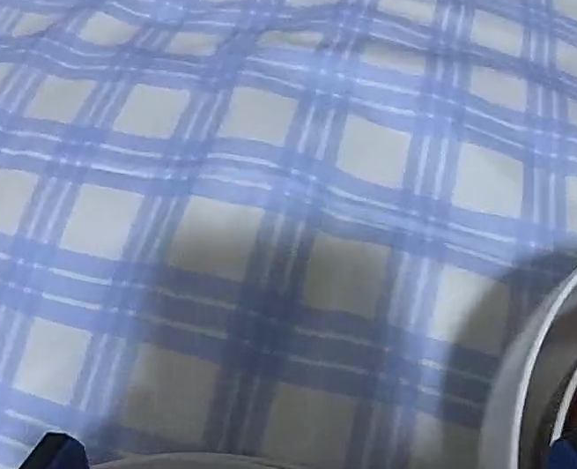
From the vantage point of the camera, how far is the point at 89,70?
0.814ft

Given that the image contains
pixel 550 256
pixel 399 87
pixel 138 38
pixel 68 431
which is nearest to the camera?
pixel 68 431

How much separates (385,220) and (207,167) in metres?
0.073

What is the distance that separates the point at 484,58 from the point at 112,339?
21.6cm

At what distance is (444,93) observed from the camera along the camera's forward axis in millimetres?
235

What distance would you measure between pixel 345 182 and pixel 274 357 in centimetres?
7.5

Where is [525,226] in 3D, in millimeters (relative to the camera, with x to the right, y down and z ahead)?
(96, -5, 207)

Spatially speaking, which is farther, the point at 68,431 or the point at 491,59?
the point at 491,59

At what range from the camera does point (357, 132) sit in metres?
0.224

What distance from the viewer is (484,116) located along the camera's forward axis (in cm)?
23.0

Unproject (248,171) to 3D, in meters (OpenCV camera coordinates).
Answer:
(-0.016, -0.025, 0.212)

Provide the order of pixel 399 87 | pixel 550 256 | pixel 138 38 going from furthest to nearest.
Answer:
pixel 138 38
pixel 399 87
pixel 550 256

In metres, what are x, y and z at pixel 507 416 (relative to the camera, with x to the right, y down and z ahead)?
(0.054, 0.045, 0.121)

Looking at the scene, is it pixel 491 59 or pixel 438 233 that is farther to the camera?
pixel 491 59

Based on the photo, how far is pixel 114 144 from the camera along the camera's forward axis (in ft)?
0.735

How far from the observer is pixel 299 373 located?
7.09 inches

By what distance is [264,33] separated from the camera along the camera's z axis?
0.848 feet

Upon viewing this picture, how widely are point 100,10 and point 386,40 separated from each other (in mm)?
156

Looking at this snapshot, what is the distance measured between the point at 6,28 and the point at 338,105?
0.648 ft

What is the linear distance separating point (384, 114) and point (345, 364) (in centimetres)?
11.0

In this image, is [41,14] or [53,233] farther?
[41,14]

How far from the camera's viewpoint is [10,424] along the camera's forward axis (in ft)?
0.561

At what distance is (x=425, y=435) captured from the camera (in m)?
0.171
